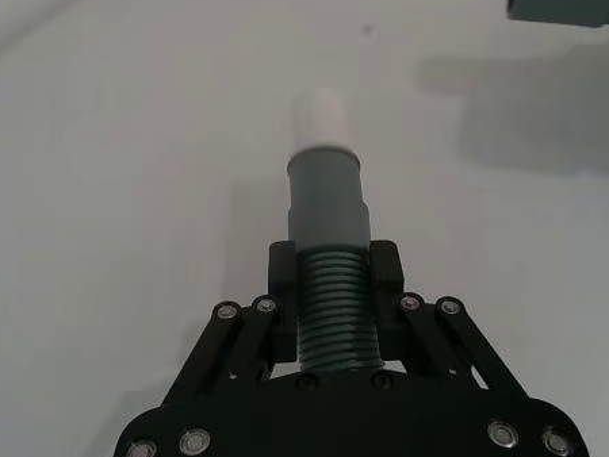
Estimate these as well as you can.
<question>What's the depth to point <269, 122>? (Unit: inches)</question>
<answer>7.8 in.</answer>
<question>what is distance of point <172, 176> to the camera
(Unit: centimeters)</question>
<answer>18.5 cm.</answer>
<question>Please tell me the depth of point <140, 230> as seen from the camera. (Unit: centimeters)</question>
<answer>17.6 cm.</answer>
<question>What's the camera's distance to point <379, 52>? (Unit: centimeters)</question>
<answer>21.8 cm.</answer>
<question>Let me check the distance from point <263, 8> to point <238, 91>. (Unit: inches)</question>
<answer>1.9 in.</answer>
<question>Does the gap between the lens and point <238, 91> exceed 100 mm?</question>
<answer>Yep.</answer>
